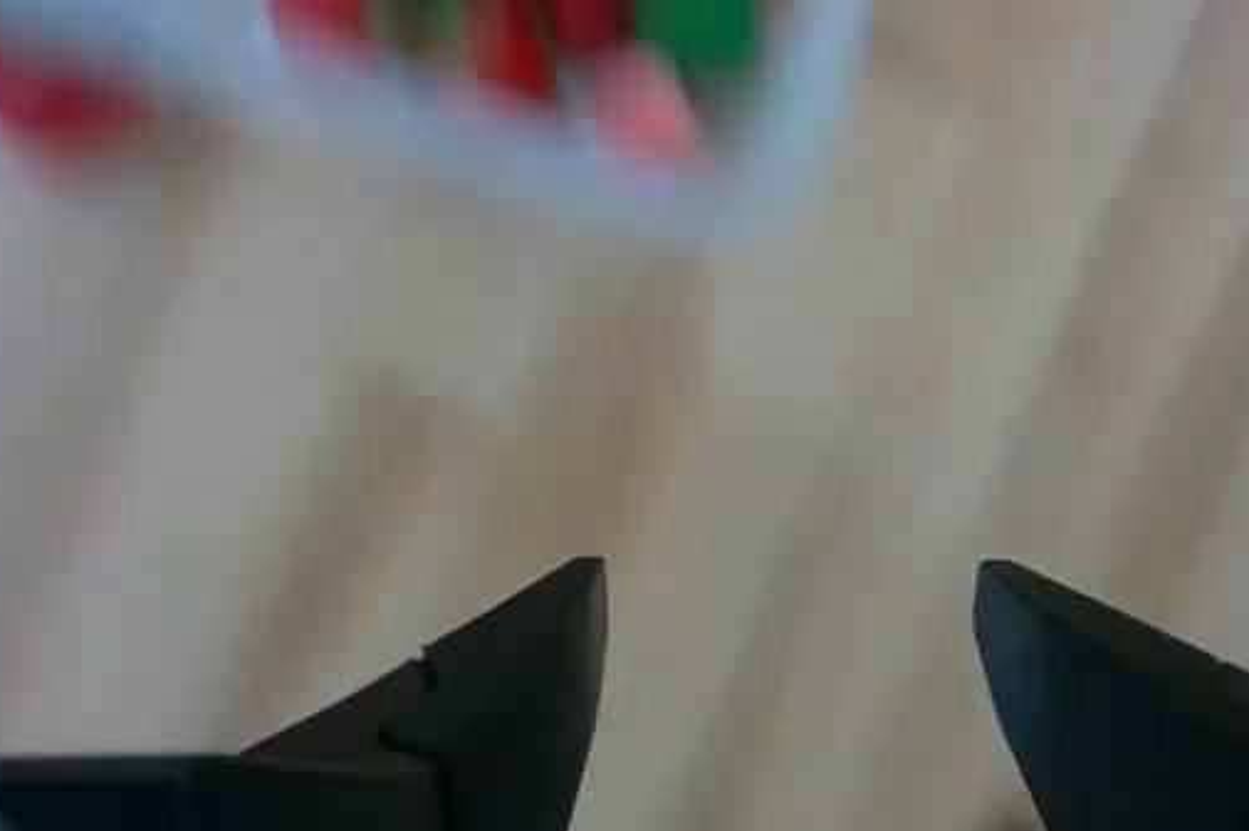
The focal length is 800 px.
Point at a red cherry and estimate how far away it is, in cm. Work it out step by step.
Position in the image: (63, 112)
Edges: (7, 130), (44, 60)
Apparent span = √((44 − 7)² + (130 − 60)²) = 79 px
Physical span ≈ 1.9 cm
Distance = focal length × physical span / apparent span = 800 × 1.9 / 79 = 19.2 cm
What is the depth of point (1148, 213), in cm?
24.4
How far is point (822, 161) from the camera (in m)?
0.229
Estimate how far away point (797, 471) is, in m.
0.232
